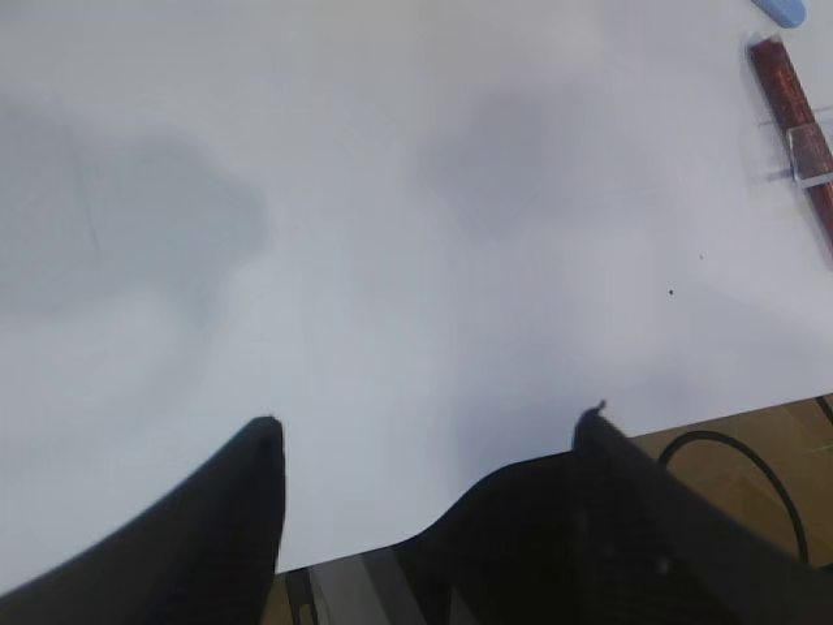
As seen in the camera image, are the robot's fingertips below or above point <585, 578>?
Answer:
Above
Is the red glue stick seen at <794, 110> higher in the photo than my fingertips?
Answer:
Yes
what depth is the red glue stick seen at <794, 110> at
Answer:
Around 32.1 cm
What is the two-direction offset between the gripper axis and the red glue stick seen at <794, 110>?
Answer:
18.4 cm to the right, 4.2 cm up
